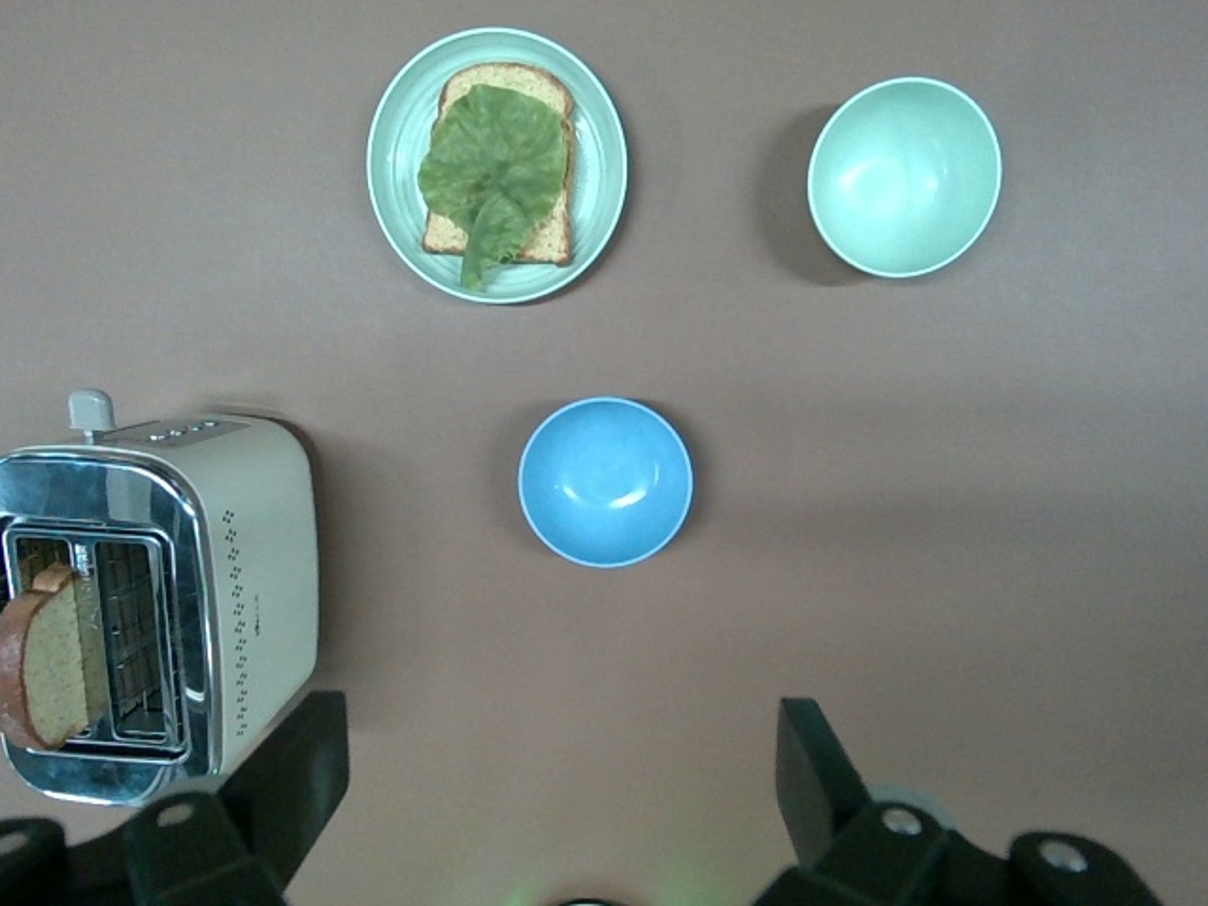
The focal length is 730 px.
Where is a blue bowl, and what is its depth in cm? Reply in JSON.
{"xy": [606, 467], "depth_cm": 60.7}
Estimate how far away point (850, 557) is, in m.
0.626
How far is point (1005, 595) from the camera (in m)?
0.627
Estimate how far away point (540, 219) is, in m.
0.553
